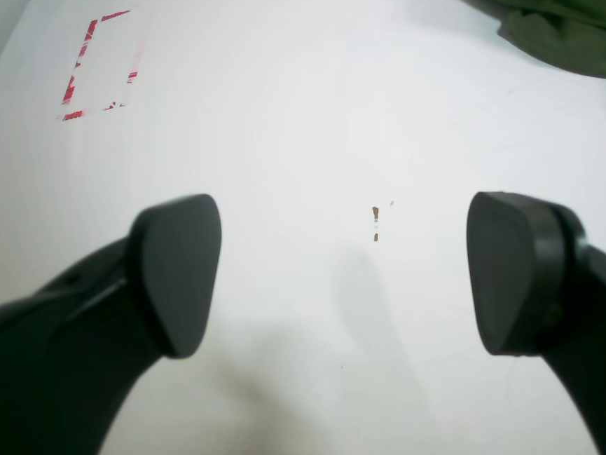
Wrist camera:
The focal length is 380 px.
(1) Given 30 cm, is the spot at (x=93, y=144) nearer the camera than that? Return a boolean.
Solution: false
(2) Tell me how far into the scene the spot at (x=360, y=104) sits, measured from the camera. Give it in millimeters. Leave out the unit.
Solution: 286
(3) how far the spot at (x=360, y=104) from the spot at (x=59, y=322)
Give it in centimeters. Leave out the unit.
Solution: 25.9
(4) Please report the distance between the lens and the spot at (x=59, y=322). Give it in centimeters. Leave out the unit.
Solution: 6.6
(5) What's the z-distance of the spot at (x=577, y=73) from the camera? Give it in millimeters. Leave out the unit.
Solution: 221
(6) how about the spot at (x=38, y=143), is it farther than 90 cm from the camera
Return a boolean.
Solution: false
